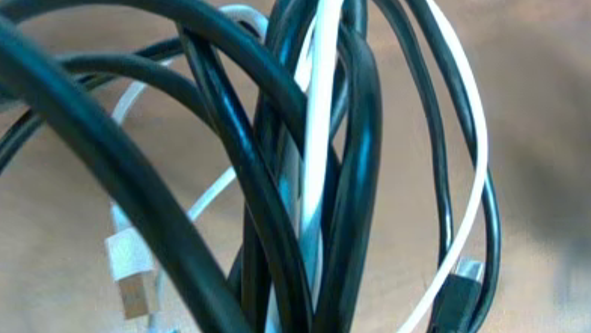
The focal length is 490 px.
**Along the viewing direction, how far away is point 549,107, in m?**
0.416 metres or so.

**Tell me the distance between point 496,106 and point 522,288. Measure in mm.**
approx 142 millimetres

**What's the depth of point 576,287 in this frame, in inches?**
The depth is 15.1 inches.

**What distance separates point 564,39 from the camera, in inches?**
17.3 inches, roughly.

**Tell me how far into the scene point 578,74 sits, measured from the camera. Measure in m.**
Maybe 0.435 metres.

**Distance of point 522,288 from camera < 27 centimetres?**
no

